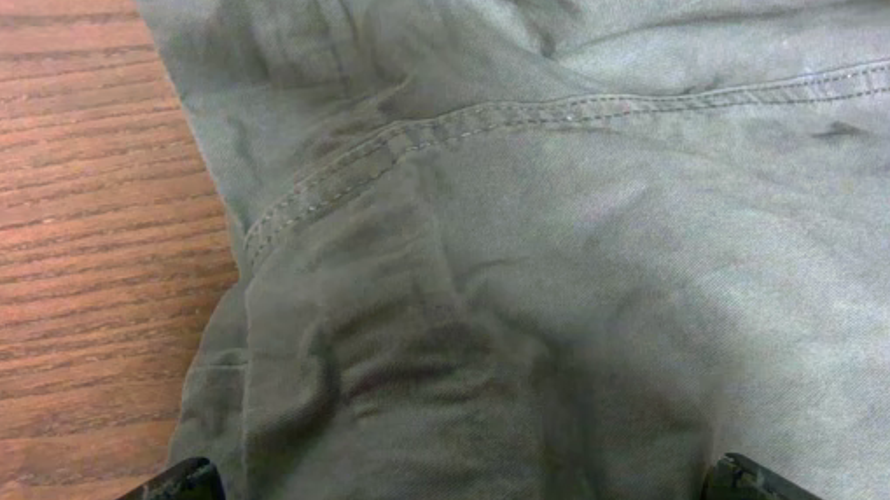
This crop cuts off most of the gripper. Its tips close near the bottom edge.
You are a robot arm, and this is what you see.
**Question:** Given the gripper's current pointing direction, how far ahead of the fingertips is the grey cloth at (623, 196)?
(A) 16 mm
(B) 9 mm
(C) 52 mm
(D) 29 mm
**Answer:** (C) 52 mm

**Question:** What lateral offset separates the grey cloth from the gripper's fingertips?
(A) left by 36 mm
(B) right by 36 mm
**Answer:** (B) right by 36 mm

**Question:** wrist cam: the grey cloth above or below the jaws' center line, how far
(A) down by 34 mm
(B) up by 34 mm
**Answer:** (B) up by 34 mm

